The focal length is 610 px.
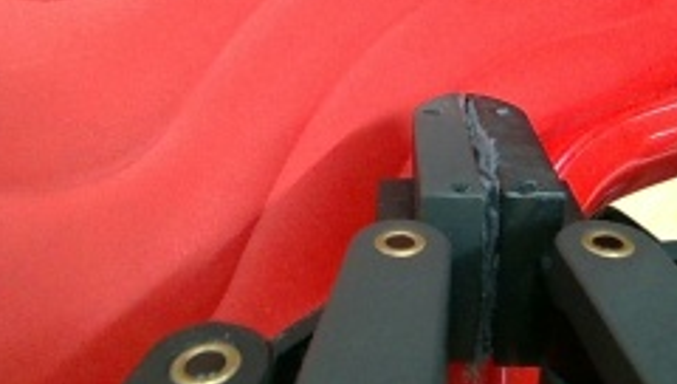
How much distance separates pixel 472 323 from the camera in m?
0.084

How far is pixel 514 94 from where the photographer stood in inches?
5.25

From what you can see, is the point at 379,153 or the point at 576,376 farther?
the point at 379,153

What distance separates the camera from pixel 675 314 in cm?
5.9

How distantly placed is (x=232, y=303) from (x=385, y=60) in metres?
0.056

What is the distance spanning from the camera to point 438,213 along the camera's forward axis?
0.260 feet

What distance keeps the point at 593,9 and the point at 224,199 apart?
0.099 meters

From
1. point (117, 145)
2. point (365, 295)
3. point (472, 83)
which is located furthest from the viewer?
point (472, 83)

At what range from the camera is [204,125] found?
11.3 cm

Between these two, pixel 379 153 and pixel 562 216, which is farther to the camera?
pixel 379 153

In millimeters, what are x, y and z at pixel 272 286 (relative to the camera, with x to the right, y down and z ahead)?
(-11, 17, 112)

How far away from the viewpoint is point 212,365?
0.209ft

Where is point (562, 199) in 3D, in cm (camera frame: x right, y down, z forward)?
(3.0, 0.1, 7.8)

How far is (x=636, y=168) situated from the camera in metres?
0.122

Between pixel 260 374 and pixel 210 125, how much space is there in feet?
0.205

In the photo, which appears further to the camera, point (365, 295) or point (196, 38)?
point (196, 38)

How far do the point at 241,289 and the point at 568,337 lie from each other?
0.196ft

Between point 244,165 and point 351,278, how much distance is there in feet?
0.171

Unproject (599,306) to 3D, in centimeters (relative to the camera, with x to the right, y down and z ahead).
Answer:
(2.7, 1.2, 6.1)

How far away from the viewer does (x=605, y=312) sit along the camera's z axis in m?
0.060

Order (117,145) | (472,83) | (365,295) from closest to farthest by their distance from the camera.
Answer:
(365,295) < (117,145) < (472,83)

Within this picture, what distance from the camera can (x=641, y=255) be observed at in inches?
2.70

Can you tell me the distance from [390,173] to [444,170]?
0.031 meters
